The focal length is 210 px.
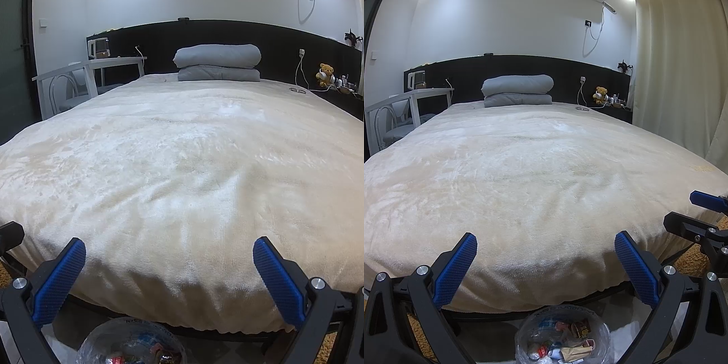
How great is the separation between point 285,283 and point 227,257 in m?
0.12

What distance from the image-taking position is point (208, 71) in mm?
1396

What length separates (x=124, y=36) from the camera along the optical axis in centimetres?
171.8

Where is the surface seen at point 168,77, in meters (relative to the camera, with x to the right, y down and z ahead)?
(-0.110, -0.924, 1.666)

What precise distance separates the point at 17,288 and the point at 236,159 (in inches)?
12.42

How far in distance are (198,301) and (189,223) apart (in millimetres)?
90

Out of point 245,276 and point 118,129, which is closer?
point 245,276

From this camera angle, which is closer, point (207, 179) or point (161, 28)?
point (207, 179)

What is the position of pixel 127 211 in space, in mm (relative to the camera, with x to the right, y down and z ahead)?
(-69, 38, 253)

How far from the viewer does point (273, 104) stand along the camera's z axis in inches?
25.74

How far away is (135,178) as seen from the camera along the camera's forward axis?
31.0 cm

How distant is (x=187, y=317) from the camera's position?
228 millimetres

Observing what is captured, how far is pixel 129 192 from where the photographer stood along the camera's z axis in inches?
11.20

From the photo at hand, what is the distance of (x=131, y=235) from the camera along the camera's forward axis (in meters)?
0.23

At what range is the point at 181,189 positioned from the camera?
11.25 inches

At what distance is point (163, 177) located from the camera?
306mm

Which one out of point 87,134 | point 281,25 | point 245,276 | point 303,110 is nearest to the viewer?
point 245,276

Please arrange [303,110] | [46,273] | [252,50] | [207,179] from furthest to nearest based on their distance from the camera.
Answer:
[252,50], [303,110], [207,179], [46,273]

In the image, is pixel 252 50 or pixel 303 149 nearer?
pixel 303 149

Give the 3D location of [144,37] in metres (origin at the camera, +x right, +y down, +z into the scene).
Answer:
(-0.356, -1.460, 1.710)

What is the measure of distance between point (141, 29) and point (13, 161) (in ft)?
6.50

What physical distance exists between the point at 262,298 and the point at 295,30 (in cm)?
223.6

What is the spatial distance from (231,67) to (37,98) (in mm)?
1566
